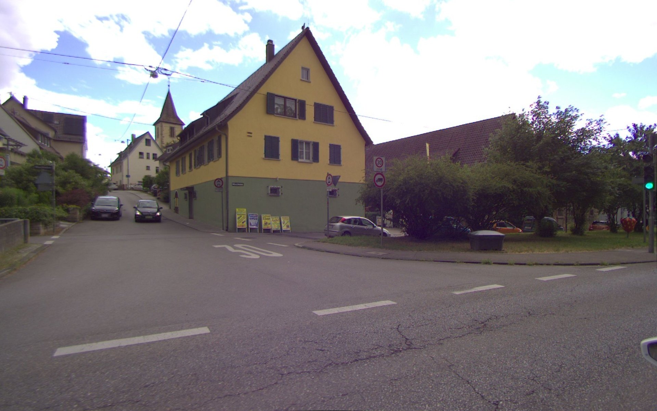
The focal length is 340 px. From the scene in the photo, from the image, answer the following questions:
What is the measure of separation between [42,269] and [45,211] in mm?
11646

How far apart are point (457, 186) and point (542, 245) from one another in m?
3.93

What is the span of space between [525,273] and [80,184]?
102ft

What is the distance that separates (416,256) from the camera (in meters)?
11.0

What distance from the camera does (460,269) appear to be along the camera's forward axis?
8.84m

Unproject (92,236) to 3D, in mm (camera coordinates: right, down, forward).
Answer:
(-10945, 1277, 15485)

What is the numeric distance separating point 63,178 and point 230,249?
71.8 feet

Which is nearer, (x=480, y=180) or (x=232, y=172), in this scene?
(x=480, y=180)

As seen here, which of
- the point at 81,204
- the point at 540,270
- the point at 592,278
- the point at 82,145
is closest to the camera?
the point at 592,278

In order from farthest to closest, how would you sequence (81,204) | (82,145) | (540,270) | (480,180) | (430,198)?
(82,145) > (81,204) > (480,180) > (430,198) > (540,270)

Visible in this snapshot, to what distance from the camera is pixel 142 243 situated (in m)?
13.6

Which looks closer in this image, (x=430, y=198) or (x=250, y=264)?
(x=250, y=264)

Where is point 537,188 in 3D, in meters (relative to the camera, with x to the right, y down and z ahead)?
(9.55, -0.87, 15.55)

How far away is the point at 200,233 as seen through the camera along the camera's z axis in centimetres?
1811

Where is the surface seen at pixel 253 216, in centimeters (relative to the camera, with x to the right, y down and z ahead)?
(-499, 54, 2164)

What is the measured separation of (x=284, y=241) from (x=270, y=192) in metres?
7.71

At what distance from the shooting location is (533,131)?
19.1 m

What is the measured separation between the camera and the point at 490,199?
17388 millimetres

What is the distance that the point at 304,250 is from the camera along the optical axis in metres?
12.2

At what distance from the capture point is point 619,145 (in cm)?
2489

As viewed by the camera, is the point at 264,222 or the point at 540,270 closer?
the point at 540,270

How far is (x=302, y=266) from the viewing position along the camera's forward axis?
890 cm

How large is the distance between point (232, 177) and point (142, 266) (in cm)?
1299
